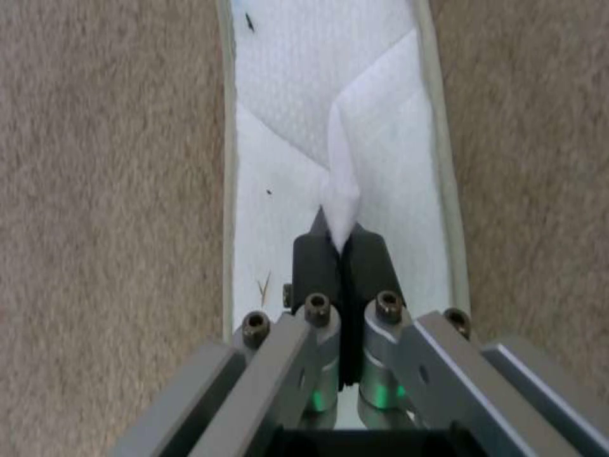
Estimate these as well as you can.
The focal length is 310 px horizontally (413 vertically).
Q1. Camera-to-spot at [6, 76] range?
A1. Estimated at 19 cm.

Q2. i need the depth for the spot at [130, 324]
A2. Close to 18 cm.

Q3. How far does the camera sit from the spot at [195, 279]?
A3. Roughly 17 cm from the viewpoint.

